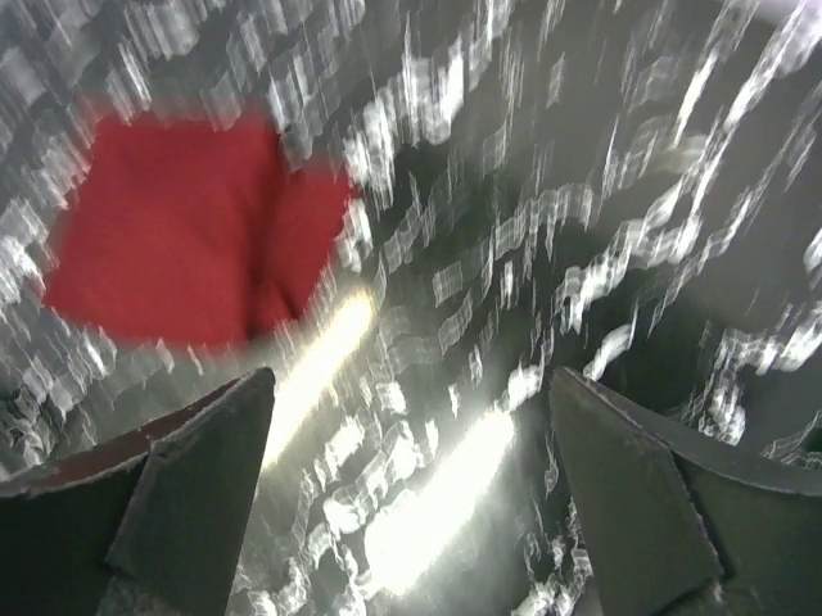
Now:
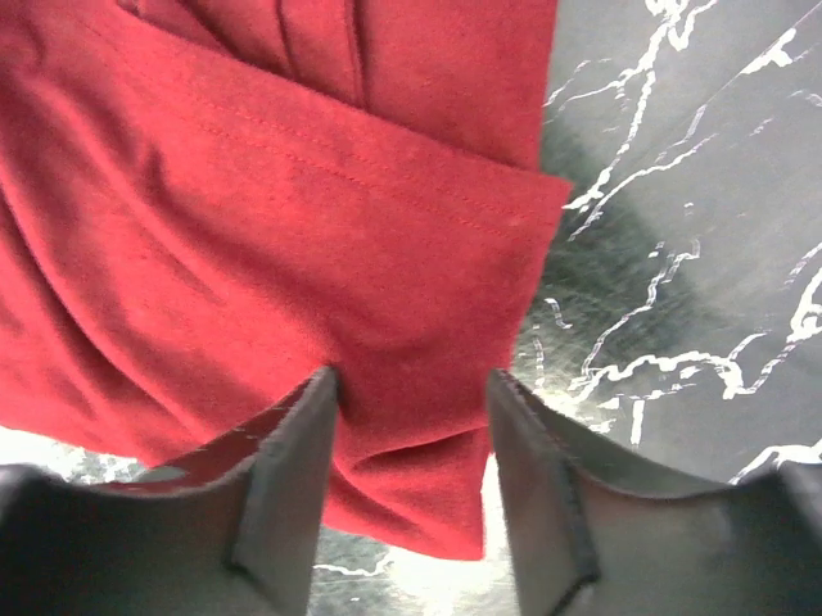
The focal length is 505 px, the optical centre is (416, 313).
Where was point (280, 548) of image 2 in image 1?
on the gripper
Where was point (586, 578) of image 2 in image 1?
on the gripper
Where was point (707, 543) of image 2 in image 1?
on the gripper
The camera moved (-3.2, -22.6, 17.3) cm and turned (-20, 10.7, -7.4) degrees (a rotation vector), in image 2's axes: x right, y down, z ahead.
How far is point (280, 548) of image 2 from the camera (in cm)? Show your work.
Same point in image 1: it moves with the camera, so can't triangulate
Depth ≈ 8.5 cm
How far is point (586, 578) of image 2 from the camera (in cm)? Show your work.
Same point in image 1: it moves with the camera, so can't triangulate
Depth ≈ 6.3 cm
